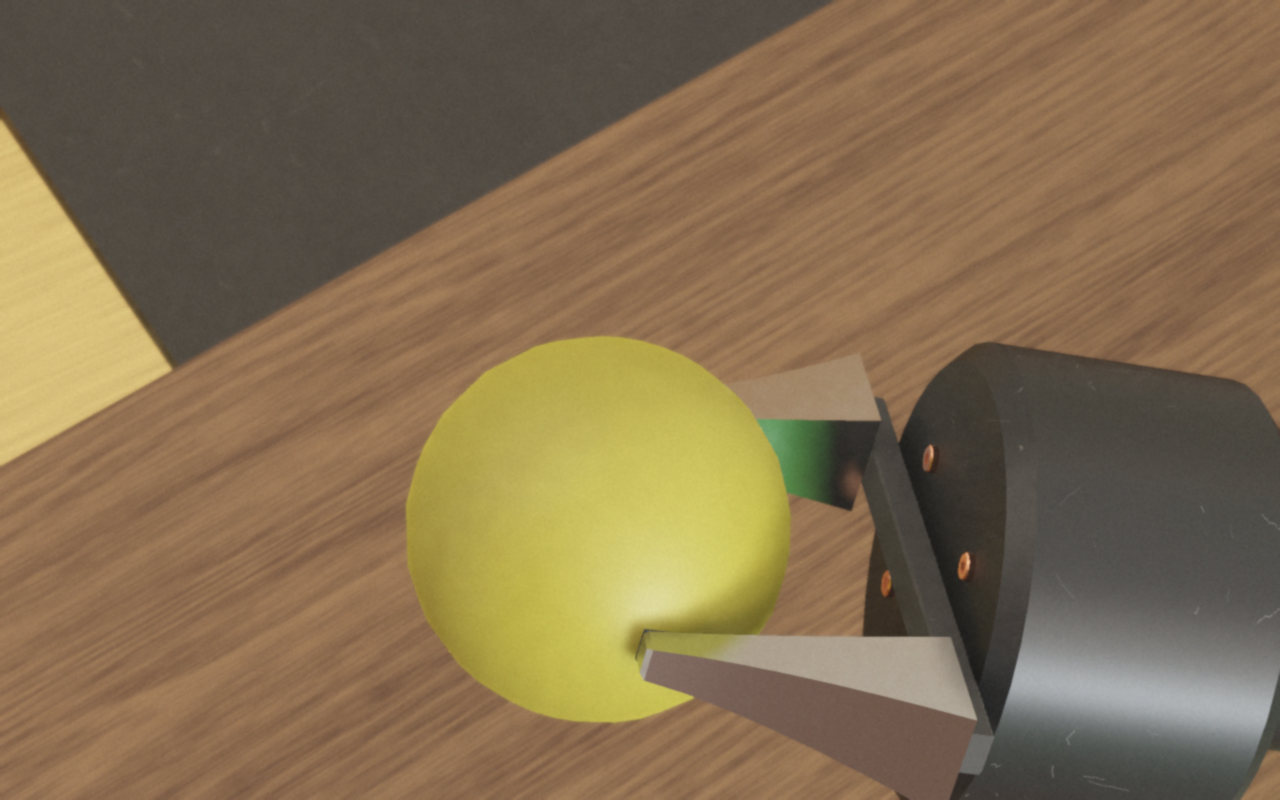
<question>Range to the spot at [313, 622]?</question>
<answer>I'd say 98.4 cm.</answer>
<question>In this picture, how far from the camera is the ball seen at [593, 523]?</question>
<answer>It's roughly 68.2 cm from the lens.</answer>
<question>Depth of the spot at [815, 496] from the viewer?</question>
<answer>75.8 cm.</answer>
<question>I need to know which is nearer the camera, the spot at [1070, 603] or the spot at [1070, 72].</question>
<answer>The spot at [1070, 603], by the look of it.</answer>
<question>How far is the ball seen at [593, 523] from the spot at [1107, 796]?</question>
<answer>Best guess: 10.4 cm.</answer>
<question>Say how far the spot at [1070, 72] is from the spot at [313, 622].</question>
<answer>It's about 28.0 cm.</answer>
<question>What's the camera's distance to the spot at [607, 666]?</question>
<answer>Somewhere near 69.1 cm.</answer>
